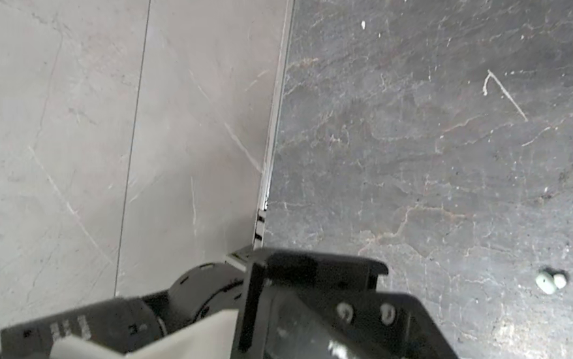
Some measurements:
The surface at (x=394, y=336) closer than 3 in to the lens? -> No.
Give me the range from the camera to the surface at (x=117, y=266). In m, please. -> 0.717 m.
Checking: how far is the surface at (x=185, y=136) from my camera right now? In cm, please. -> 73.1 cm.
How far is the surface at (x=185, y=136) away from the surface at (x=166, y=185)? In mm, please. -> 74 mm.
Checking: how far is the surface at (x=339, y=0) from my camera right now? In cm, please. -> 62.0 cm.
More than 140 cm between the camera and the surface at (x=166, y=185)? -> No.
